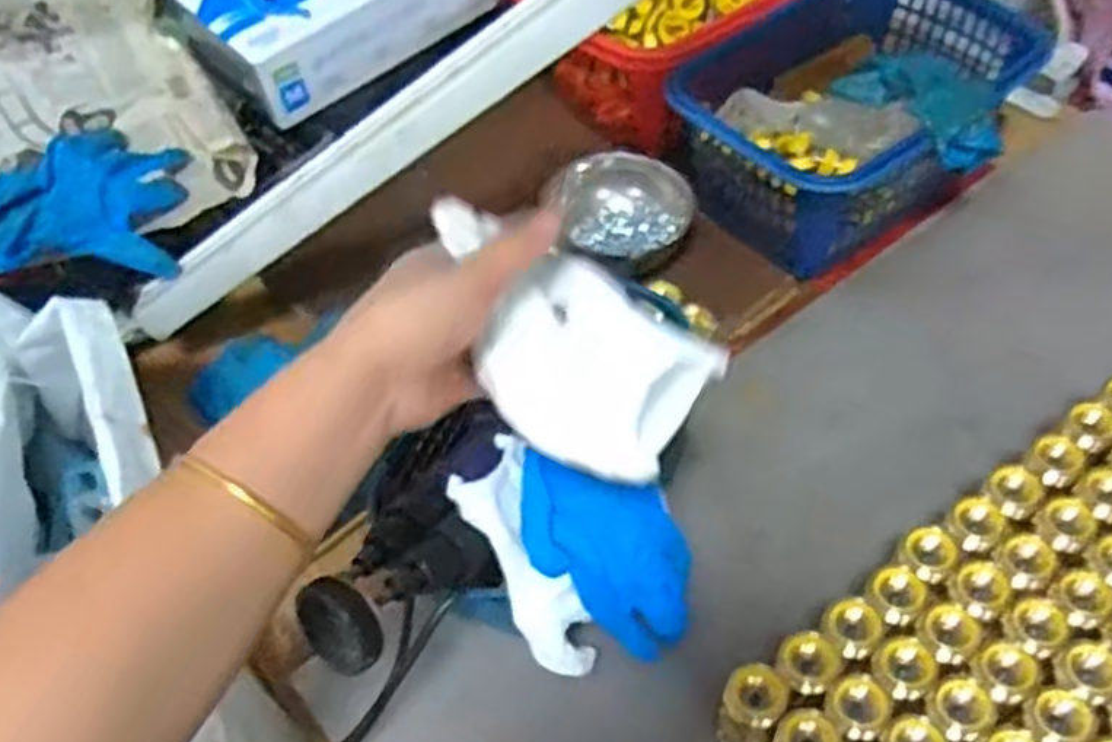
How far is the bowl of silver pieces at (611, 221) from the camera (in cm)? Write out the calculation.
Endpoints: (544, 204), (696, 204)
Actual span ~ 11.6 cm
Span in pixels = 696 - 544 = 152 px
Focal length ~ 930 px
Depth = focal length * actual span / span in pixels = 930 * 11.6 / 152 = 71.0 cm
